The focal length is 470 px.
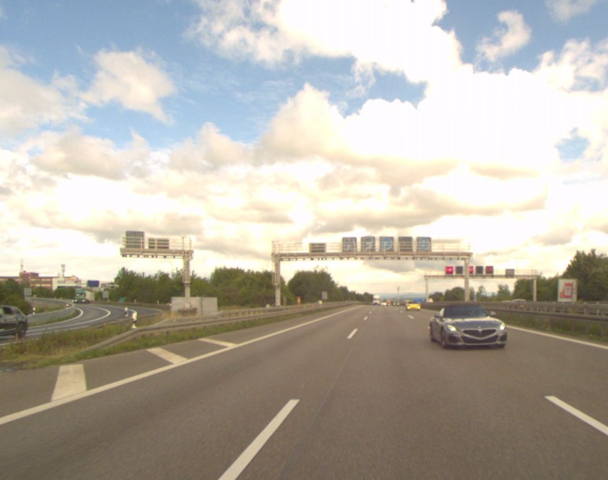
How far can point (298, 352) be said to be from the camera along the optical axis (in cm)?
1519

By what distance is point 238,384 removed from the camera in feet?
31.8

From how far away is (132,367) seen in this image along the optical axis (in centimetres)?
1347

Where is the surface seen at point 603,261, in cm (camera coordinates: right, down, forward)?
(4630, 297, 6678)

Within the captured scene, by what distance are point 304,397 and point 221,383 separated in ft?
8.41

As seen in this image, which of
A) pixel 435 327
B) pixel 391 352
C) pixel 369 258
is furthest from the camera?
pixel 369 258

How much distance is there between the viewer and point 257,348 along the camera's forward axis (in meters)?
16.7

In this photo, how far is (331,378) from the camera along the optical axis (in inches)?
387

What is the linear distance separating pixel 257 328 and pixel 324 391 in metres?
21.5

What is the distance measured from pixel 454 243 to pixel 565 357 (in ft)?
119

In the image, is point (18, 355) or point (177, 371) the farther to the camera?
point (18, 355)

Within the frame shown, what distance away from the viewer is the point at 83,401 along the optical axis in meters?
8.83

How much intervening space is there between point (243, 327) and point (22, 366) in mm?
15227

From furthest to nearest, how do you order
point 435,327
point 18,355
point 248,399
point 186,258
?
1. point 186,258
2. point 18,355
3. point 435,327
4. point 248,399

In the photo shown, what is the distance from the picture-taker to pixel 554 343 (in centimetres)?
1441

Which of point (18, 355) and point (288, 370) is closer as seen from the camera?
point (288, 370)

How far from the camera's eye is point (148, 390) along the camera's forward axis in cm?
970

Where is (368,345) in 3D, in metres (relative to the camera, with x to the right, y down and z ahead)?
(2.35, 3.71, 16.26)

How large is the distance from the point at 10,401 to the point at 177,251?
36.4 metres

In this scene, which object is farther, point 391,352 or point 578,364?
point 391,352

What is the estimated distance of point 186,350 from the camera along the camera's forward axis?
17.5 m

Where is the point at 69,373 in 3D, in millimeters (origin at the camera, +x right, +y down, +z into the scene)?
(-5859, 3478, 12848)

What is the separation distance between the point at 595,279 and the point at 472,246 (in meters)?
30.5
